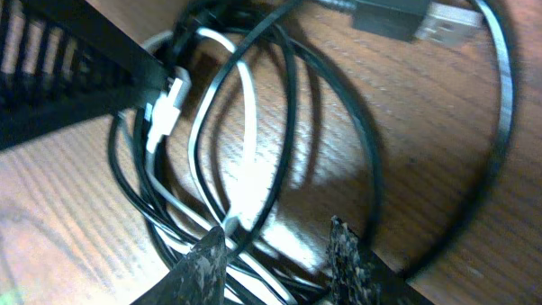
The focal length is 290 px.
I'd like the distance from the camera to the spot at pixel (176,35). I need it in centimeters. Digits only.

12.5

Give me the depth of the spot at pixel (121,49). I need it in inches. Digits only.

3.9

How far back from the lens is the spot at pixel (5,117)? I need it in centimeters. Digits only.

7.8

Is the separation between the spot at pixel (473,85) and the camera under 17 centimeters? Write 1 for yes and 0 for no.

1

